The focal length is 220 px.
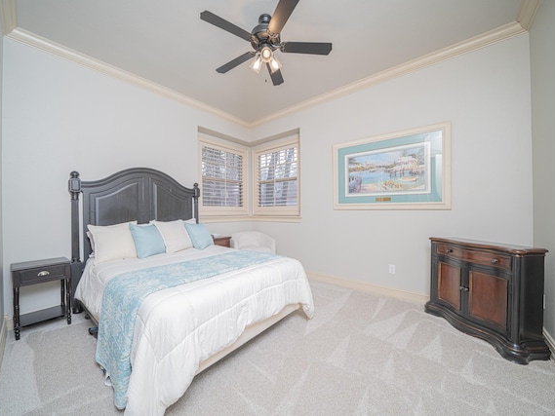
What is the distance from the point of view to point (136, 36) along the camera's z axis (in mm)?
2308

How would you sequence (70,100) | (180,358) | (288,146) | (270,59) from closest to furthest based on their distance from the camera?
1. (180,358)
2. (270,59)
3. (70,100)
4. (288,146)

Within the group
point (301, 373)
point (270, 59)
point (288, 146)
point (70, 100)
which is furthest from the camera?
point (288, 146)

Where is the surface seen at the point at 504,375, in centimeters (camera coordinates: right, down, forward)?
(160, 119, 164)

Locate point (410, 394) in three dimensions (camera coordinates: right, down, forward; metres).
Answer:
(0.85, 1.19, 1.46)

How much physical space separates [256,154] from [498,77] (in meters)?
3.78

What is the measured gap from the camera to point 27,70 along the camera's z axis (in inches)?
88.4

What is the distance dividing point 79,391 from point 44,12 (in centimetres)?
314

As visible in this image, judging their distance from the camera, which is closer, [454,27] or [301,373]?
[301,373]

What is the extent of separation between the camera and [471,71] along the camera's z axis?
2.54m

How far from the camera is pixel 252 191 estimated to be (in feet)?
16.3

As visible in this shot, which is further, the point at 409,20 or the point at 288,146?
the point at 288,146

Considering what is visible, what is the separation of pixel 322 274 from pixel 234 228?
1.95 m

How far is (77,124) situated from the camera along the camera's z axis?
8.42ft

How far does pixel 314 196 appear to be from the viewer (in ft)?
12.6

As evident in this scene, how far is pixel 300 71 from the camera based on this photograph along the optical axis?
2.97 metres

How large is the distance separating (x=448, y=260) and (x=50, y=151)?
14.5ft

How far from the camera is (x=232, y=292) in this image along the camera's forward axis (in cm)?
166

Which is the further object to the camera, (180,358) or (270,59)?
(270,59)

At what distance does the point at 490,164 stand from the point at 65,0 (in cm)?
432

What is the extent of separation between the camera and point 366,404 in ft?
4.54

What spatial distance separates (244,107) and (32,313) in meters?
3.88

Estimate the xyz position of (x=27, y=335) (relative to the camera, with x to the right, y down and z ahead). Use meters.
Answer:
(-2.33, 1.19, 2.02)
